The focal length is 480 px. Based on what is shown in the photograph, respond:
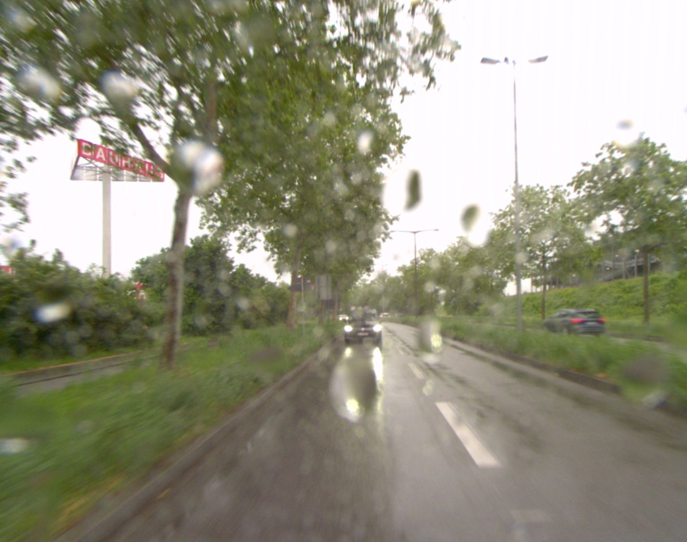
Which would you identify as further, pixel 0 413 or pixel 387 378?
pixel 387 378

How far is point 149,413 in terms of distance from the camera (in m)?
5.22

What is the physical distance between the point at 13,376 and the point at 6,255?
4695mm

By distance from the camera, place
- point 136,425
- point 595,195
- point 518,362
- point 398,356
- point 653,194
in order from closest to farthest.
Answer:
point 136,425, point 518,362, point 398,356, point 653,194, point 595,195

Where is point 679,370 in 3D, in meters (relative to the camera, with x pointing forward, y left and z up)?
(6.61, -4.97, -1.47)

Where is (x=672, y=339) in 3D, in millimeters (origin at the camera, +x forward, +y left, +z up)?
(18506, -13516, -2812)

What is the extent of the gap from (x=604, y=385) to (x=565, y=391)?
2.28 feet

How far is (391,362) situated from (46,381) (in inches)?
368

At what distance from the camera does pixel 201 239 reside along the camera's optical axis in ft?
104

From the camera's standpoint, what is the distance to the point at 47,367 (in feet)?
48.8

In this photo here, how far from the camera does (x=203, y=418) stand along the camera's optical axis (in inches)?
248

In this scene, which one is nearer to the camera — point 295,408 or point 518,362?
point 295,408

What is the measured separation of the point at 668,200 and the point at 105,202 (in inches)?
2182

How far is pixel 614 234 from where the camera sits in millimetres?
26392

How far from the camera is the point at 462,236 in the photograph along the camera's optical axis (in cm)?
5432

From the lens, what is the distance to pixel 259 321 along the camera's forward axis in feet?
140

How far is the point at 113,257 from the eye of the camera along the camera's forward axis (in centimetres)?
5724

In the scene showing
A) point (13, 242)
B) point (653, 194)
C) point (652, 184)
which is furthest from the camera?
point (652, 184)

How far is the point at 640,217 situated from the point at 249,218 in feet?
68.9

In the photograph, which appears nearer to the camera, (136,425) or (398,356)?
(136,425)

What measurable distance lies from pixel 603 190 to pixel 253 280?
60635 mm

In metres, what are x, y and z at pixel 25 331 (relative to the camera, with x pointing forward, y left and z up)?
(15.55, 9.95, -1.97)

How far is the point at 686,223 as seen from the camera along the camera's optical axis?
2202 centimetres
